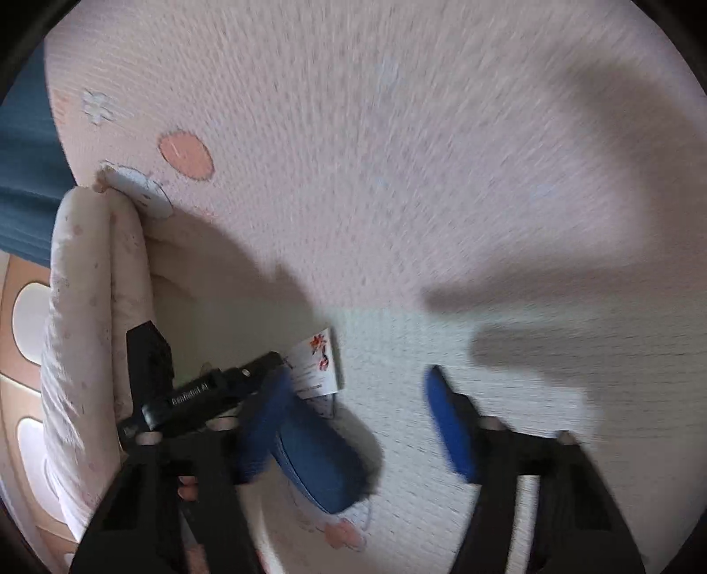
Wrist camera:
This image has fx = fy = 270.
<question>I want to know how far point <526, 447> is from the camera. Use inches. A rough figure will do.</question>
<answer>2 in</answer>
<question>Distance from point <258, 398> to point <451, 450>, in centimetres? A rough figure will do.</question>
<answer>7 cm</answer>
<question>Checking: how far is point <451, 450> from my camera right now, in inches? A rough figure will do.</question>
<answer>3 in</answer>
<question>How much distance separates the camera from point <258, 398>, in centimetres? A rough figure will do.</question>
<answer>9 cm</answer>
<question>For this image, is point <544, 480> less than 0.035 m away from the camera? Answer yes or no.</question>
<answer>No</answer>
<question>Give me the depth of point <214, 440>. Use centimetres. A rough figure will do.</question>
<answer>6 cm</answer>
